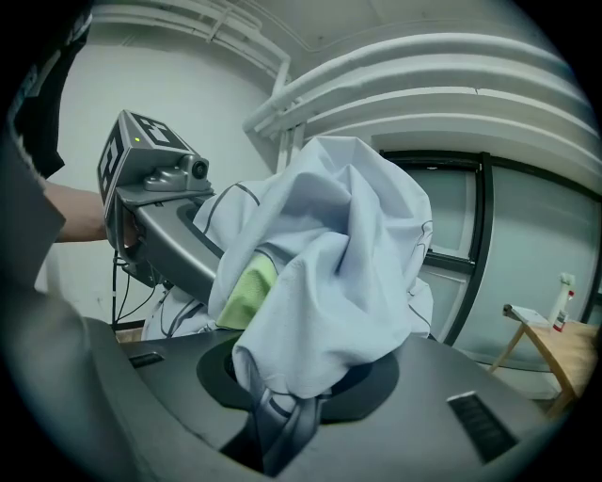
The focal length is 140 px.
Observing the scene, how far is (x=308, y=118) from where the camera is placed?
3.121ft

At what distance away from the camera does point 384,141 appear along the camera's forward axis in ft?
2.925

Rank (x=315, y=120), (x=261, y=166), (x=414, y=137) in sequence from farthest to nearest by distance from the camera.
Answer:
1. (x=261, y=166)
2. (x=315, y=120)
3. (x=414, y=137)

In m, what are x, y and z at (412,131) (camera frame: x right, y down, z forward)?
(0.749, -0.734, 0.669)

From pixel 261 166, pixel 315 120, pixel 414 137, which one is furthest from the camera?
pixel 261 166

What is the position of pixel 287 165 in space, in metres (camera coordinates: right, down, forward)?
(-0.128, -0.685, 1.208)

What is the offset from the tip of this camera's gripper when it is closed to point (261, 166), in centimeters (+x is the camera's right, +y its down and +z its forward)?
(-42.9, -85.2, 129.9)

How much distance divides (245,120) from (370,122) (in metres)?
1.164

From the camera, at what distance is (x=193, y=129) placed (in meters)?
0.850

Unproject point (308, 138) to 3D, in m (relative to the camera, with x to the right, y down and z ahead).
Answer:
(0.068, -1.036, 1.275)

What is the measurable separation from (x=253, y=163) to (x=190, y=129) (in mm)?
683

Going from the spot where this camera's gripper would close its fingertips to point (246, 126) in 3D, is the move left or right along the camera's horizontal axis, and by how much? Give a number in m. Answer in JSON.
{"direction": "left", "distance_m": 0.532}

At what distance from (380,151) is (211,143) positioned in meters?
1.502

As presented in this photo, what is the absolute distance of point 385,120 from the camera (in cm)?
77.2

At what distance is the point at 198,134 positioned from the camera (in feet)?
2.926

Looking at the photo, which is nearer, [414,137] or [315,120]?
[414,137]

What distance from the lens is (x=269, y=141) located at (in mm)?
1405

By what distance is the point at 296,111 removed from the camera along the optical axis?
3.015ft

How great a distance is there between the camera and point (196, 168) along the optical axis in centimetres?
11.3

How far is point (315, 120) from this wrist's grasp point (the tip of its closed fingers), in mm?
1483

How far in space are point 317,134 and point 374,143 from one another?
0.574m

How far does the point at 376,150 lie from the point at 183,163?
1.338 meters

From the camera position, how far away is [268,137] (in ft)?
4.545

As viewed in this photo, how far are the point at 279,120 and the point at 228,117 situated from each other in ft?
1.712
